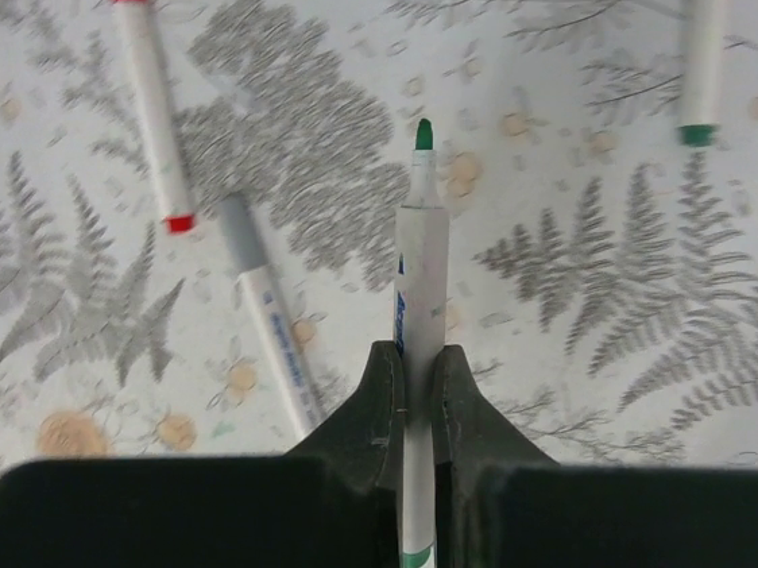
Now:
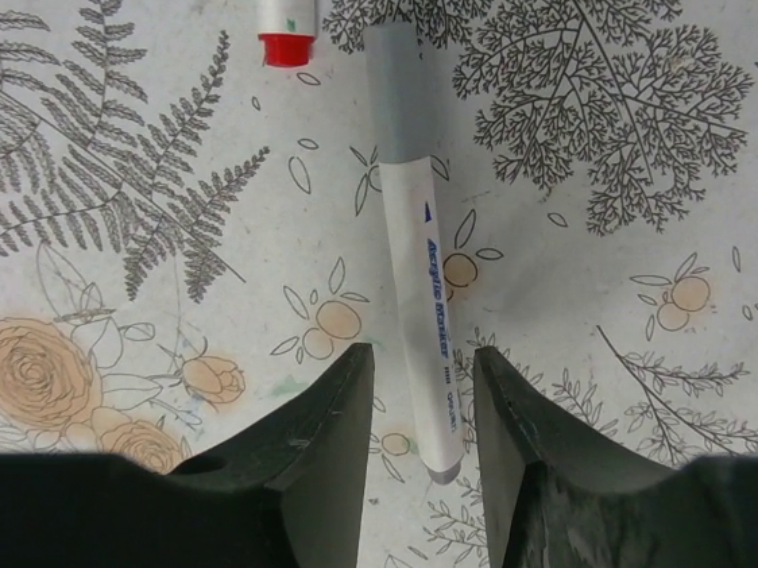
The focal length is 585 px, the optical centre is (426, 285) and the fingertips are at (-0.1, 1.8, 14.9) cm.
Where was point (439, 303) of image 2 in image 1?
[288, 352]
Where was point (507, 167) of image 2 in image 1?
[312, 263]
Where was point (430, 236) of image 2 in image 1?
[273, 312]
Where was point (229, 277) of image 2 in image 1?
[174, 362]
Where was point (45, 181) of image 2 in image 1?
[69, 324]
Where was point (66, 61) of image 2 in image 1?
[74, 255]
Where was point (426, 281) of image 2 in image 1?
[275, 339]
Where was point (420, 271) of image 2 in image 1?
[271, 334]
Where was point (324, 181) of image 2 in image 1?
[215, 293]
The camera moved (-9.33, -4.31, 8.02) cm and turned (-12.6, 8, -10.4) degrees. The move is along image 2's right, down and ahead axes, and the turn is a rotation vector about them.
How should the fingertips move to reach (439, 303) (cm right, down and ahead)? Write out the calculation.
Match in image 1: (288, 352)
Lens distortion: small
Corrected for the turn = (288, 352) rotated by (12.6, -8, 10.4) degrees = (199, 188)
Parallax in x = 199 − 439 = -240 px
Pixels from centre = 199 − 426 = -227 px
Depth = (focal length × move right − pixels from centre × move ahead) ÷ parallax = (585 × (-9.33) − (-227) × 8.02) ÷ (-240) = (-5458.05 − (-1820.54)) ÷ (-240) = -3637.51 ÷ (-240) = 15.2 cm
Right of the camera = (x − centre x) × depth ÷ focal length = (439 − 426) × 15.2 ÷ 585 = 0.3 cm
Down from the camera = (y − centre y) × depth ÷ focal length = (303 − 285) × 15.2 ÷ 585 = 0.5 cm
Offset = (right, down, depth) − fingertips = (0.3, 0.5, 15.2) − (-0.1, 1.8, 14.9) = (0.4, -1.3, 0.3) cm
Would closing now pinch that exact spot? maybe
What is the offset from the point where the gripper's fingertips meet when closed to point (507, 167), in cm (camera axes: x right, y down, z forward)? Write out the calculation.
Match in image 1: (312, 263)
Lens distortion: small
Corrected for the turn = (312, 263) rotated by (12.6, -8, 10.4) degrees = (237, 98)
Parallax in x = 237 − 507 = -270 px
Pixels from centre = 237 − 426 = -189 px
Depth = (focal length × move right − pixels from centre × move ahead) ÷ parallax = (585 × (-9.33) − (-189) × 8.02) ÷ (-270) = (-5458.05 − (-1515.78)) ÷ (-270) = -3942.27 ÷ (-270) = 14.6 cm
Right of the camera = (x − centre x) × depth ÷ focal length = (507 − 426) × 14.6 ÷ 585 = 2.0 cm
Down from the camera = (y − centre y) × depth ÷ focal length = (167 − 285) × 14.6 ÷ 585 = -2.9 cm
Offset = (right, down, depth) − fingertips = (2.0, -2.9, 14.6) − (-0.1, 1.8, 14.9) = (2.1, -4.7, -0.3) cm
Would closing now pinch that exact spot? no
